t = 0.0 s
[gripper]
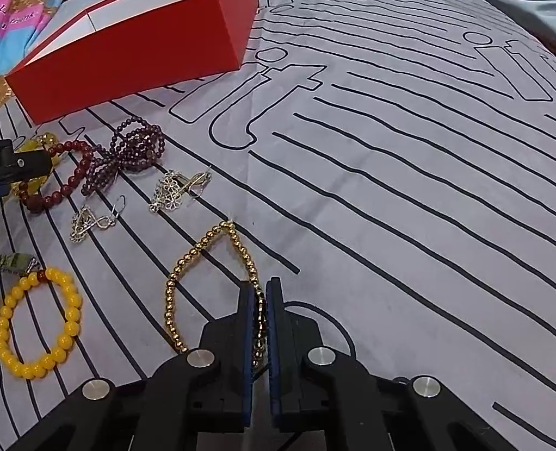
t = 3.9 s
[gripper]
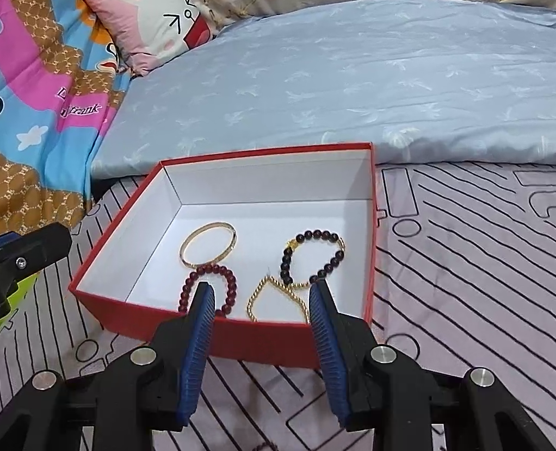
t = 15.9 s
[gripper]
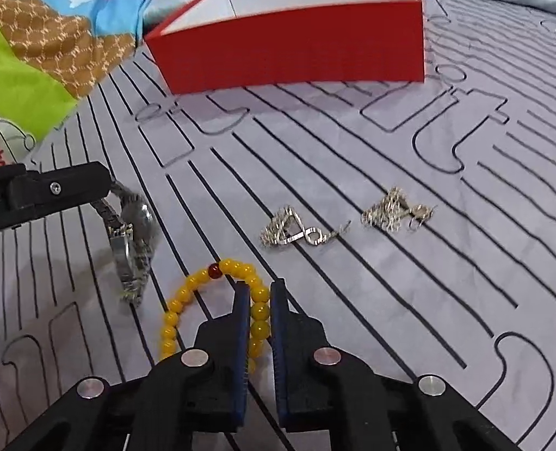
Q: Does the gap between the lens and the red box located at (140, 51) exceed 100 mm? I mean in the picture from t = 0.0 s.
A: Yes.
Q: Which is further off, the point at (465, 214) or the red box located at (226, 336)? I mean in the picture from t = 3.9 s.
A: point at (465, 214)
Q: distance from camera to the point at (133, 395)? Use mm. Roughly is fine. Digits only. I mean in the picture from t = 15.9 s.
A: 65
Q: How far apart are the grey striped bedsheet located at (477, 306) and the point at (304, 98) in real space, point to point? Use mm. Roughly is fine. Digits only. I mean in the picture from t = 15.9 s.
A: 184
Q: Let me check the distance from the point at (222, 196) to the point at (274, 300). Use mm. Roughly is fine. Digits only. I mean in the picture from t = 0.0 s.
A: 73
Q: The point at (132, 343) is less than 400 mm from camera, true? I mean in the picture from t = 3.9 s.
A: Yes.
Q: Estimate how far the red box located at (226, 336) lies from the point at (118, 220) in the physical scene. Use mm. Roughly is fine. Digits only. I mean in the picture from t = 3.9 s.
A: 169
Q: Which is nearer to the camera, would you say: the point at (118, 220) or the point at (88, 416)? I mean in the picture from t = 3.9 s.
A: point at (88, 416)
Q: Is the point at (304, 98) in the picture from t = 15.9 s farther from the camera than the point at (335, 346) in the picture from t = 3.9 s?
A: Yes.
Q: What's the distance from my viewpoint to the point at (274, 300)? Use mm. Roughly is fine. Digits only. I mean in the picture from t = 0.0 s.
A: 107
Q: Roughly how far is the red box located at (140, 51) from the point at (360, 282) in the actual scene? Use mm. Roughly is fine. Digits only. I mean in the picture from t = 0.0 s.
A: 223
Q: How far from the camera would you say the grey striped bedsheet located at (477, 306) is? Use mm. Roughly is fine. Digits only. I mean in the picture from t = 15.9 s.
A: 126
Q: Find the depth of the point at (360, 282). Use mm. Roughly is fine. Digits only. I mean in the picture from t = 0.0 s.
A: 124
